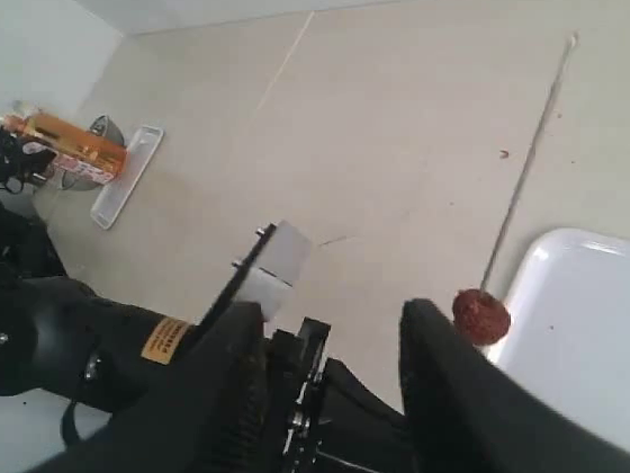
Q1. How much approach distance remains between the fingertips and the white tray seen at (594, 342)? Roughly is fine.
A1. 227 mm

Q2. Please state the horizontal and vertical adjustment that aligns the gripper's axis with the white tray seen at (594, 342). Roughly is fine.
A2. 189 mm to the right and 166 mm down

